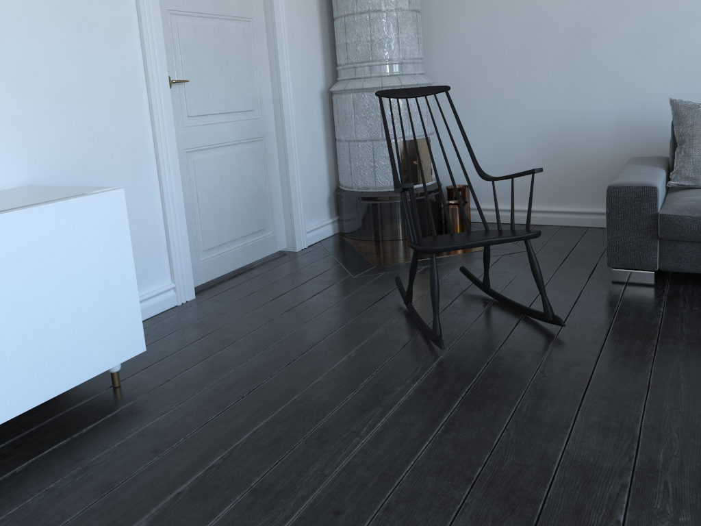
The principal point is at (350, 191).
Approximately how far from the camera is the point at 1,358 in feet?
5.81

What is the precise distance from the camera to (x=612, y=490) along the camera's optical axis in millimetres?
1470

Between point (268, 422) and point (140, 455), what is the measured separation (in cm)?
38

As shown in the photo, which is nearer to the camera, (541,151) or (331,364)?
(331,364)

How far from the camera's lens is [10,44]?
2342 mm

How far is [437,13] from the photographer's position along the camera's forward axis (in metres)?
4.30

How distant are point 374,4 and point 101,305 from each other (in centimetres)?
262

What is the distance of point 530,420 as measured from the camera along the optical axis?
70.6 inches

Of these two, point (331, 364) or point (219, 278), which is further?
point (219, 278)

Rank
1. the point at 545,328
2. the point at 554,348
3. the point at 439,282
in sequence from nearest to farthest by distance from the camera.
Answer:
the point at 554,348 < the point at 545,328 < the point at 439,282

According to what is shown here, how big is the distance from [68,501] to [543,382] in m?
1.46

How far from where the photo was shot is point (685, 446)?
1617mm

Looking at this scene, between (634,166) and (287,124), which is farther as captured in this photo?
(287,124)

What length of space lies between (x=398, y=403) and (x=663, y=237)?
1.56m

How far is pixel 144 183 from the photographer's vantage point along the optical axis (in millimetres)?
2906

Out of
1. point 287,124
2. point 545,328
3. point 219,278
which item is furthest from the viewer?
point 287,124

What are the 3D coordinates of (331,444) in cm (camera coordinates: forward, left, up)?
(175, 5, -74)

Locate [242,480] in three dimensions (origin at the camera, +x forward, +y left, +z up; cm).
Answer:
(162, 29, -78)

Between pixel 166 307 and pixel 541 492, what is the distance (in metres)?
2.08

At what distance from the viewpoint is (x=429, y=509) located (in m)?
1.45

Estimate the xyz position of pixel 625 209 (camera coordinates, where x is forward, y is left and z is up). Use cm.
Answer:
(282, -128, -8)

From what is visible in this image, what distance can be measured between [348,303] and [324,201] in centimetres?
145

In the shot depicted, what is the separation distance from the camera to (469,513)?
1427 millimetres
